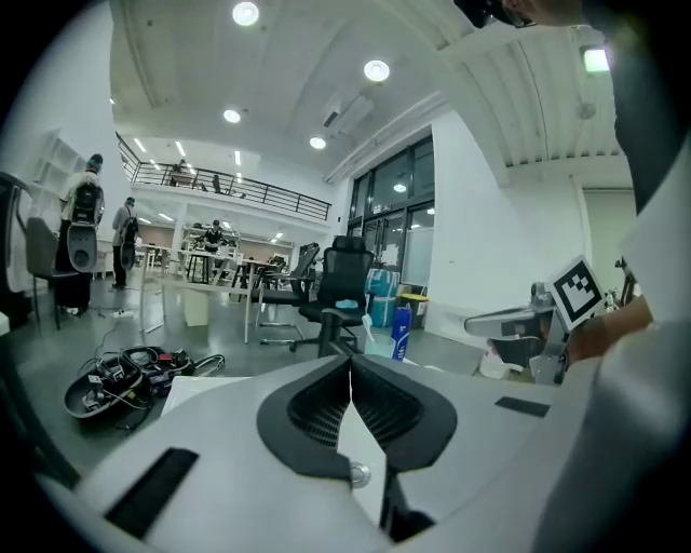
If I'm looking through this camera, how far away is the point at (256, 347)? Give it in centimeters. 122.9 centimeters.
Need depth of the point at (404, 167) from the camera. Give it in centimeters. 375.9 centimeters.
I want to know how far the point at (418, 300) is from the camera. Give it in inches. 93.8 inches.
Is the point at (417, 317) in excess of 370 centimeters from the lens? No.
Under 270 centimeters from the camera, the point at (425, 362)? Yes.
